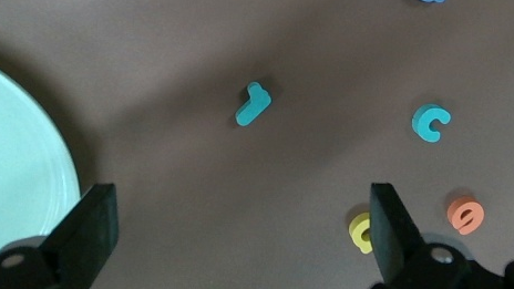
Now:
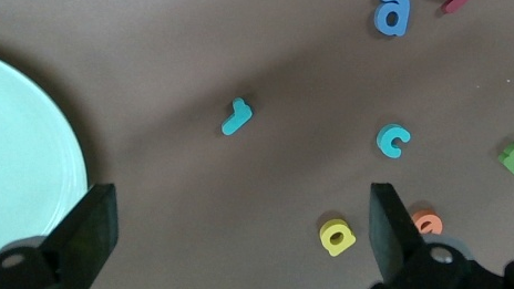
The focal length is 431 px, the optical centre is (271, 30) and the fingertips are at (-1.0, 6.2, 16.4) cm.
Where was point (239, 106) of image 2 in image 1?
[256, 91]
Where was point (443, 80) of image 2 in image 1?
[487, 51]
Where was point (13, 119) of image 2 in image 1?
out of view
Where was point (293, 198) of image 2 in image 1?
[318, 192]
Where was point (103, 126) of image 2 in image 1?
[94, 121]
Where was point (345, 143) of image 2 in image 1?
[377, 128]
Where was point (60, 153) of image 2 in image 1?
[44, 153]
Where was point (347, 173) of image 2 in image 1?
[380, 161]
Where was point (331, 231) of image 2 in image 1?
[363, 227]
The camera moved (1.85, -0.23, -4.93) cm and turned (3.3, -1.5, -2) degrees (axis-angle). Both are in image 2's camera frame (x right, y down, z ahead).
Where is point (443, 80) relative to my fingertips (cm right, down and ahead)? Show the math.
Match in image 1: (487, 51)
Lens distortion: small
With the camera's turn undone = (487, 51) rotated by (-3.3, 1.5, 2) degrees = (501, 84)
Parallax in x = 501 - 443 = 58 px
Pixels from centre = 501 - 271 = 230 px
Depth = (focal length * move right - pixels from centre * move ahead) / parallax = (431 * 1.85 - 230 * (-4.93)) / 58 = (797.35 - (-1133.9)) / 58 = 1931.25 / 58 = 33.3 cm
Right of the camera = (x - centre x) * depth / focal length = (443 - 271) * 33.3 / 431 = 13.3 cm
Down from the camera = (y - centre y) * depth / focal length = (80 - 30) * 33.3 / 431 = 3.9 cm
Offset = (right, down, depth) - fingertips = (13.3, 3.9, 33.3) - (-1.0, 6.2, 16.4) = (14.3, -2.3, 16.9) cm
Would closing now pinch that exact spot? no
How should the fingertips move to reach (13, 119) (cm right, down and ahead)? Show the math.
Match in image 1: out of view, so can't triangulate
Depth ~ 28.2 cm
Right of the camera ~ -17.1 cm
Down from the camera ~ 5.9 cm
Offset = (right, down, depth) - fingertips = (-17.1, 5.9, 28.2) - (-1.0, 6.2, 16.4) = (-16.1, -0.3, 11.8) cm
Would closing now pinch that exact spot? no
